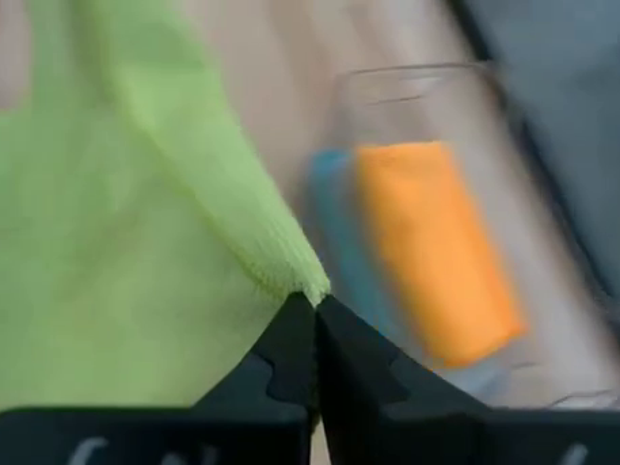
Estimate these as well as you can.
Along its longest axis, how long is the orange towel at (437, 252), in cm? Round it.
15
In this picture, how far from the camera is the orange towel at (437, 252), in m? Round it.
0.29
